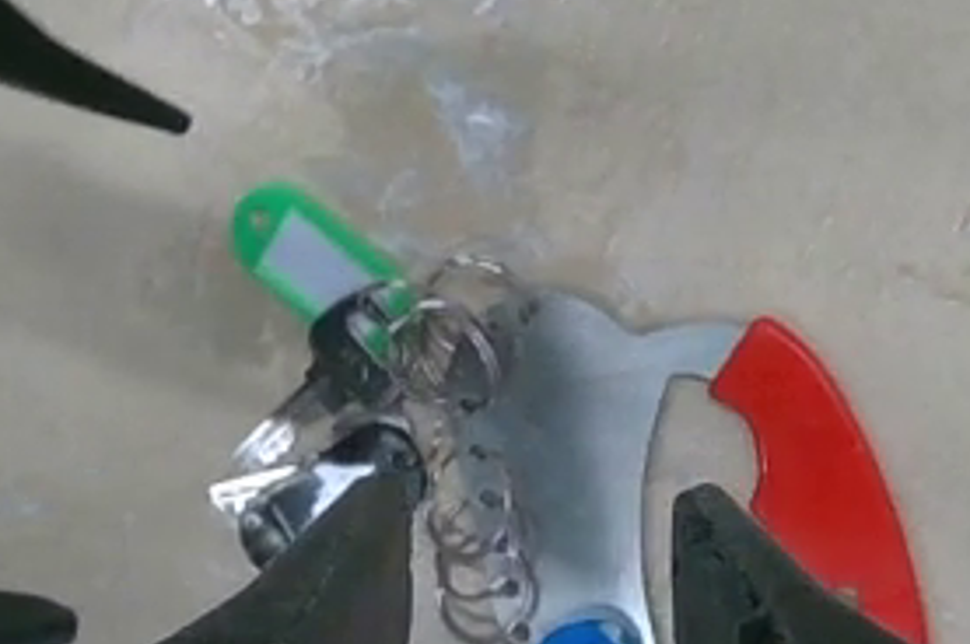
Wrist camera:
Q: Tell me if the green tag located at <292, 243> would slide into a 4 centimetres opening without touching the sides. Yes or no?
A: yes
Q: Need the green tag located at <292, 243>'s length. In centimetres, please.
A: 3.3
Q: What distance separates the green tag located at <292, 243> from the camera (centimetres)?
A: 30.9
